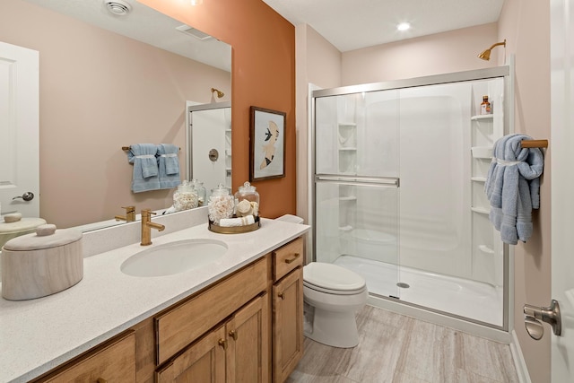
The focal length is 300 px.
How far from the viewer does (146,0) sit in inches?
59.7

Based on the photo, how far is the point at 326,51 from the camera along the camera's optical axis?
10.2 feet

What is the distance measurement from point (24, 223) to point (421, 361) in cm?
222

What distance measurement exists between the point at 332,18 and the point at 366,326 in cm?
260

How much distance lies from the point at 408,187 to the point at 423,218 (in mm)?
346

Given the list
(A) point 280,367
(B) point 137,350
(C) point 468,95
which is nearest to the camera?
(B) point 137,350

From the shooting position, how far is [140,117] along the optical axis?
1482 mm

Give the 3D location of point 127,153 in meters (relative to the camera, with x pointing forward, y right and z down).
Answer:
(1.44, -0.78, -0.18)

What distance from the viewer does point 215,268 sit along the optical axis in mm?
1141

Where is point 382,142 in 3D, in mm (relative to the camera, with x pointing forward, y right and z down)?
(2682, 866, -447)

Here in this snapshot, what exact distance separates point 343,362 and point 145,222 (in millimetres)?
1487

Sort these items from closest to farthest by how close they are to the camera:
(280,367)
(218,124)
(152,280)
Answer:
(152,280), (280,367), (218,124)

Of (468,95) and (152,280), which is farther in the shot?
(468,95)

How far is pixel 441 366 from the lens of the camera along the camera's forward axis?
6.06 ft

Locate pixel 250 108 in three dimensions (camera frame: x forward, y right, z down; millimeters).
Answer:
(2240, -275, -625)

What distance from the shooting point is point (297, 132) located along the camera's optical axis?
2.85 metres

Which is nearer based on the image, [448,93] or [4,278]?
[4,278]

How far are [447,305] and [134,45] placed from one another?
9.28 feet

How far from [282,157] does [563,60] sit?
2100 mm

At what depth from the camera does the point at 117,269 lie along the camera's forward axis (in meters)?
1.13

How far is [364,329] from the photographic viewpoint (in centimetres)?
225

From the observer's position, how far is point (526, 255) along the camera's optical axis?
64.9 inches

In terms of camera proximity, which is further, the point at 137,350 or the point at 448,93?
the point at 448,93
